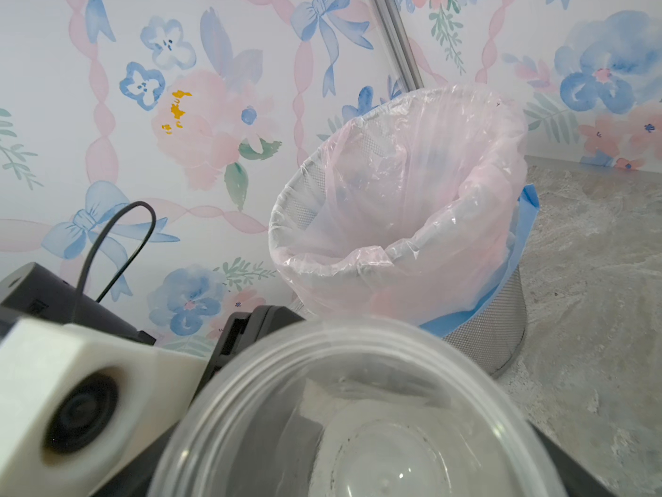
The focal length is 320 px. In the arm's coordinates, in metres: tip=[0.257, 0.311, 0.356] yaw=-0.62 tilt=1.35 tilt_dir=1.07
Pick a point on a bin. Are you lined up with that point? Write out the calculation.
Bin: at (283, 217)
Where the gripper would land if lowered vertically: below the image
Error right in the image ≈ -0.131 m
Error up in the image ≈ 0.266 m
Image right, in the arm's axes = (cos(yaw), sin(yaw)) = (cos(-0.62), sin(-0.62)) = (0.814, -0.581)
Image up, in the arm's axes = (-sin(yaw), cos(yaw)) = (0.581, 0.814)
Move = error right × image right + error up × image up = -0.131 × (0.814, -0.581) + 0.266 × (0.581, 0.814) = (0.048, 0.293) m
Goal = tip + move = (0.257, 0.311) + (0.048, 0.293) = (0.305, 0.604) m
Distance to move = √(0.048² + 0.293²) = 0.297 m
Lined up (within 0.02 m)? 0.297 ≥ 0.02, so no
